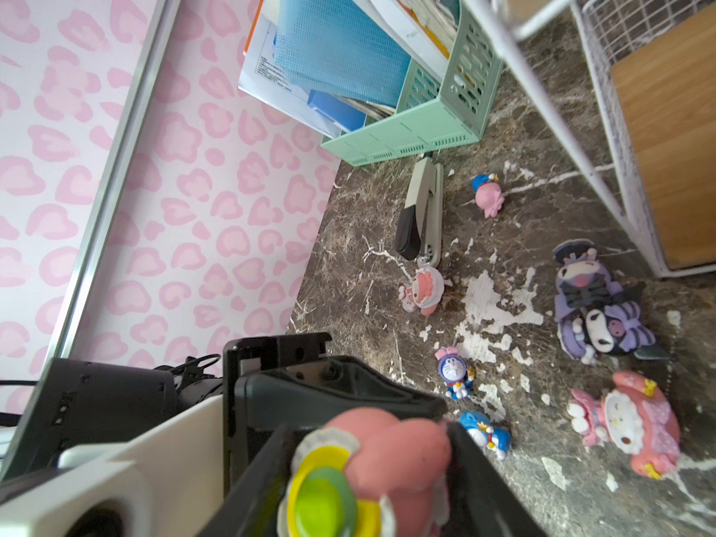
whats the distance gripper tips -> the large pink figurine at column 625, row 423
Options: 117 mm | 350 mm | 202 mm
202 mm
whats the distance gripper tips -> the purple-and-black figurine at column 578, row 279
Options: 232 mm | 343 mm | 507 mm
232 mm
whats the distance gripper tips -> the stapler at column 423, row 214
Options: 343 mm | 211 mm
343 mm
whats the distance gripper tips -> the yellow-and-green hat at column 325, row 503
Options: 29 mm | 6 mm | 3 mm | 13 mm
29 mm
whats the distance gripper tips -> the blue cap at column 482, row 180
Options: 330 mm | 958 mm | 563 mm | 1631 mm
330 mm
whats the distance gripper tips -> the pink bow at column 446, row 354
Options: 260 mm | 392 mm
260 mm
